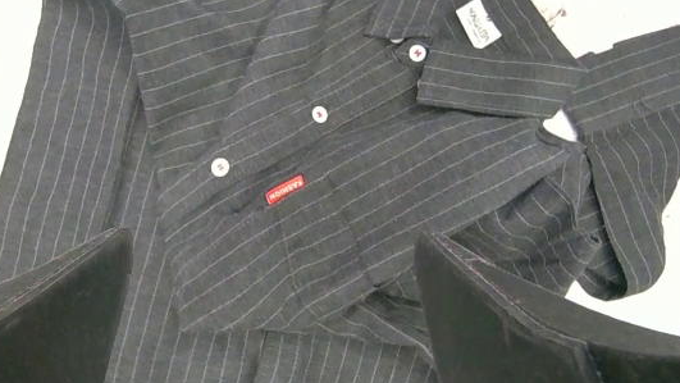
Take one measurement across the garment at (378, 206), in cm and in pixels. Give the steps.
Real size ≈ 44.5 cm
Endpoints: (17, 120), (656, 273)
Size in pixels = √((656 - 17)² + (273 - 120)²) = 657 px
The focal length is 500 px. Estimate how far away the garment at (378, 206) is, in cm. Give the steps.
Depth = focal length · real size / size in pixels = 500 · 44.5 / 657 = 33.9 cm
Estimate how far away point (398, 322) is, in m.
0.325
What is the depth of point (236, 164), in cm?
31.6
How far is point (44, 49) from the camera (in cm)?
34.9
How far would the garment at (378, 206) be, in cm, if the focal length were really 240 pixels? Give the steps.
Depth = focal length · real size / size in pixels = 240 · 44.5 / 657 = 16.3 cm
